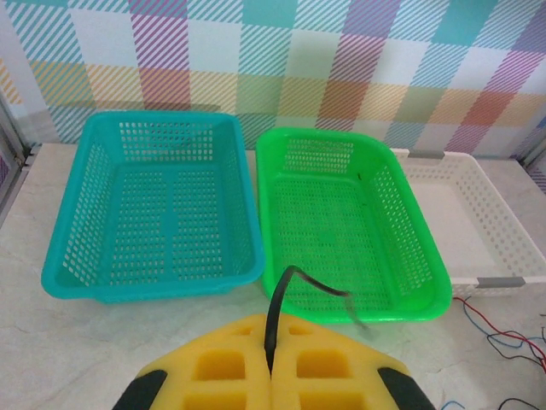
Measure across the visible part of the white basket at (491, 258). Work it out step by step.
Real size ≈ 29.1 cm
Edges: (446, 152), (507, 294)
Size in pixels = √((507 − 446)² + (294 − 152)²) = 155 px
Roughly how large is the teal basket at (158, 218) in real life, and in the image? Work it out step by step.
Real size ≈ 26.0 cm
Edges: (60, 208), (253, 203)
Size in pixels = √((253 − 60)² + (208 − 203)²) = 193 px
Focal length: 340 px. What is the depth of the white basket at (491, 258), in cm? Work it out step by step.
Distance from the camera = focal length × real size / size in pixels = 340 × 29.1 / 155 = 63.8 cm
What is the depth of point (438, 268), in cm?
47.7
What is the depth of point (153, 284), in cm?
39.1
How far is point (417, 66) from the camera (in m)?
0.65
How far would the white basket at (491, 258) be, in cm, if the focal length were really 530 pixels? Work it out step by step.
Distance from the camera = focal length × real size / size in pixels = 530 × 29.1 / 155 = 99.5 cm
